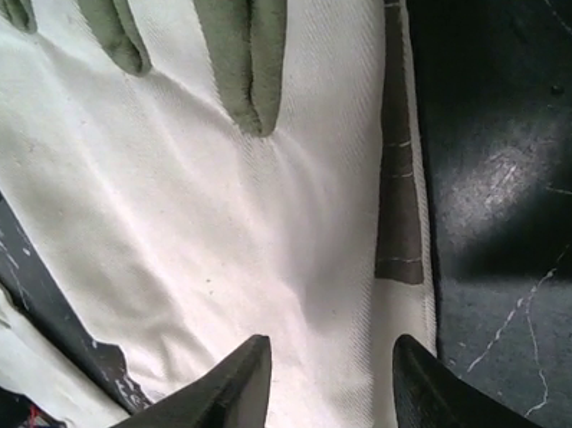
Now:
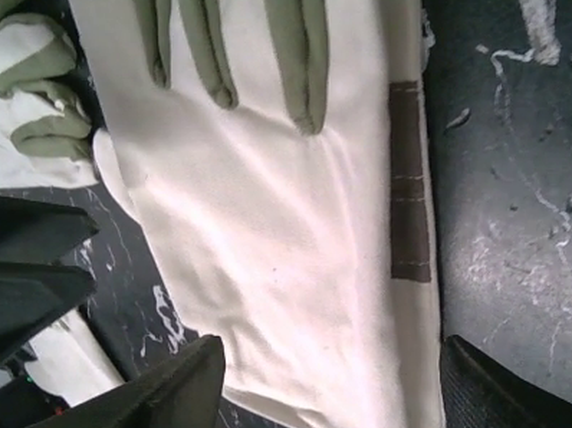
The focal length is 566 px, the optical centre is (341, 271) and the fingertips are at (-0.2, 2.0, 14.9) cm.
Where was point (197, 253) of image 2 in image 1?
[105, 251]
